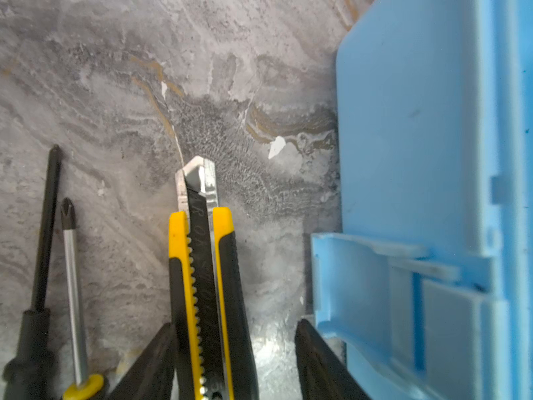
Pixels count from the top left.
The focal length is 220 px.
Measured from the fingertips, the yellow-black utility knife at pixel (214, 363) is 1.5cm away.
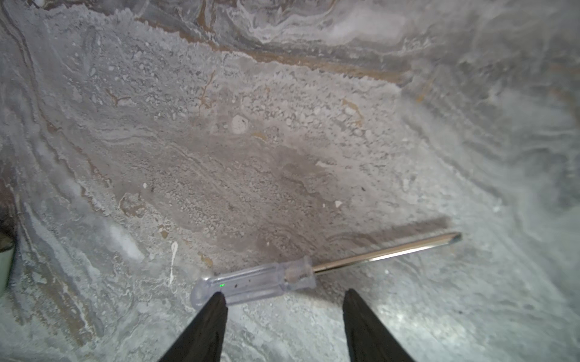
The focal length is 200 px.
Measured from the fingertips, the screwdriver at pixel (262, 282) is 2.6cm away.
